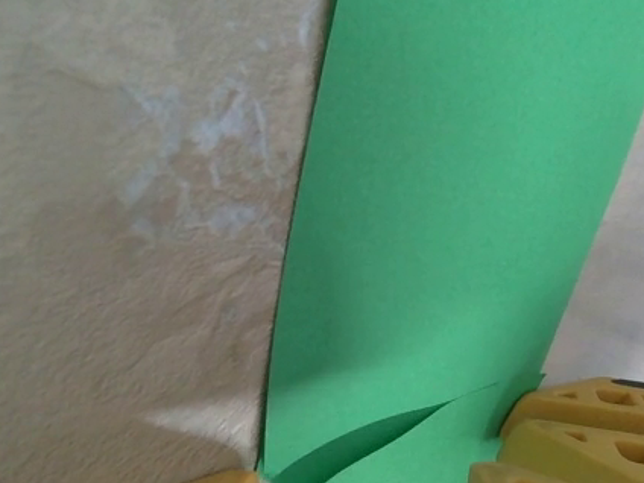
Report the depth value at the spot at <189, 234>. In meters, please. The depth of the spot at <189, 234> is 0.072 meters.
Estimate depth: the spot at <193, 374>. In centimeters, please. Measured from the camera, the spot at <193, 374> is 7.9 centimeters away.
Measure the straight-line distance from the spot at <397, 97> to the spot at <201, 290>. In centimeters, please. In the real scene, the spot at <397, 97> and the spot at <201, 290> are separated by 4.0 centimeters, point to point.
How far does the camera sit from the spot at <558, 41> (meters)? From the viewpoint of this photo, the spot at <558, 41> is 0.110 meters away.
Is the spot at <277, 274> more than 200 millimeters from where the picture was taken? No.
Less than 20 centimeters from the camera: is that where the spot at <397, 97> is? Yes.
